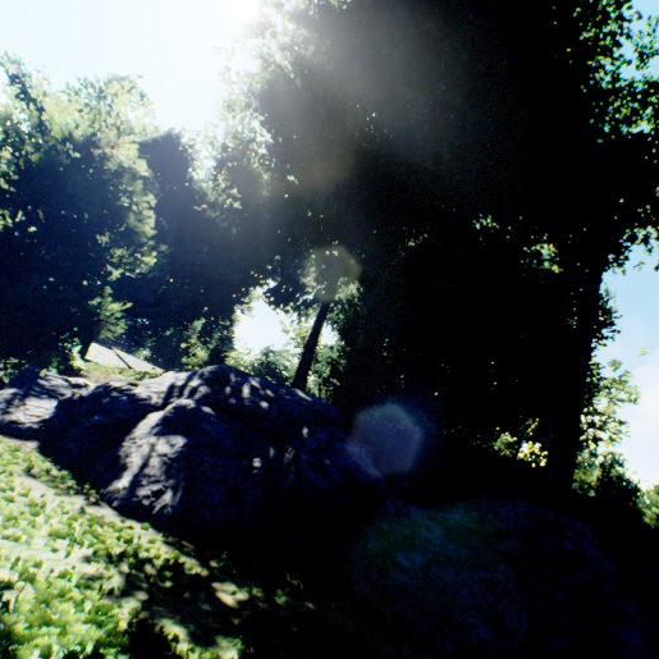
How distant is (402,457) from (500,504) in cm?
208

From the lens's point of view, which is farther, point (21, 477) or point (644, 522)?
point (644, 522)

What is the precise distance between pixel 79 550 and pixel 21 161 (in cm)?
463

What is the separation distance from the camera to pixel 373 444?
8.86 m

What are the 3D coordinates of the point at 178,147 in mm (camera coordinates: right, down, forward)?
(-13145, -15912, 37611)

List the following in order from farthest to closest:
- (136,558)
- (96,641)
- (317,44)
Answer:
(317,44)
(136,558)
(96,641)

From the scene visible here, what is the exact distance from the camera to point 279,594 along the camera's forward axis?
4.86 meters

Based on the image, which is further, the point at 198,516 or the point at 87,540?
the point at 198,516

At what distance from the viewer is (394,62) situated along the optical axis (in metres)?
20.4

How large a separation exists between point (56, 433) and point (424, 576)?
7663 mm

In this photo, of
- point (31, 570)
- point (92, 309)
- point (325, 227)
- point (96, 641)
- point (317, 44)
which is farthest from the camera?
point (325, 227)

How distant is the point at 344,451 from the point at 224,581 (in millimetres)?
3311

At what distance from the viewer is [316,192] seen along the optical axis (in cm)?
2633

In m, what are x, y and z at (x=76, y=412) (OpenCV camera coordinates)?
(-5.19, 1.73, 8.71)

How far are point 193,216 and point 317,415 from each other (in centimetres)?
3219

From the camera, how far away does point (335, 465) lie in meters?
7.17

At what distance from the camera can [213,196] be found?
37795mm

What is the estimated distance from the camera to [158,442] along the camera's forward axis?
7.23 meters

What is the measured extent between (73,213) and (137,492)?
413cm

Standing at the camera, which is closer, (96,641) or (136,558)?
(96,641)

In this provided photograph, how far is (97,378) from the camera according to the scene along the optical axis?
1145 centimetres

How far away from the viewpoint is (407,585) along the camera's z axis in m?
5.51

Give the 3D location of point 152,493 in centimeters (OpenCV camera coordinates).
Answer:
(-268, 251, 634)
